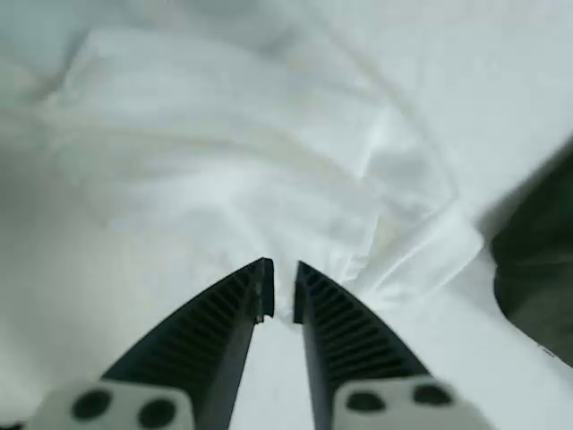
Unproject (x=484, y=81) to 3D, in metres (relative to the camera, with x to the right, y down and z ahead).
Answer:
(0.077, -0.055, 0.166)

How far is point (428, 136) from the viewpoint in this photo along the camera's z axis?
17.5cm

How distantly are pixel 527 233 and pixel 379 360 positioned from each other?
0.122 m

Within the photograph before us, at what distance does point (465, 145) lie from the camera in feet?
0.577

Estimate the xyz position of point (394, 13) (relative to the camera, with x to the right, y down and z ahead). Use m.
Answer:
(0.038, -0.078, 0.158)

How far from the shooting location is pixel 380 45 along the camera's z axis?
162 mm

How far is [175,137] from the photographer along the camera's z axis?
0.178 metres

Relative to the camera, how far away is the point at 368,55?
16.3 centimetres

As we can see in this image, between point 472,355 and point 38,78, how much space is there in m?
0.249

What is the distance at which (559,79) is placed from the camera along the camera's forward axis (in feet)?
0.541

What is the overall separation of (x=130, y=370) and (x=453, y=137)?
15.2 centimetres

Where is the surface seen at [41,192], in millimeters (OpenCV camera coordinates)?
(-119, -11, 190)

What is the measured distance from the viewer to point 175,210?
192 mm

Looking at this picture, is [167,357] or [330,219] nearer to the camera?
[167,357]

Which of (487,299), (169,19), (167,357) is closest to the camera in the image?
(167,357)

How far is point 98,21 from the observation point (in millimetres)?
161

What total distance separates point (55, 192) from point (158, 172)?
0.167 ft

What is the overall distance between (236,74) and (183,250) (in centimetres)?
8.8

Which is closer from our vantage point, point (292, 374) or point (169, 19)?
point (169, 19)

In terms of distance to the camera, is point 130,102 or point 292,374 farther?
point 292,374

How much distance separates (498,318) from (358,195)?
0.333 ft

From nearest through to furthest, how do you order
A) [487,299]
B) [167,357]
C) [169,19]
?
[167,357]
[169,19]
[487,299]

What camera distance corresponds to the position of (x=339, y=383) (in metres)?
0.082
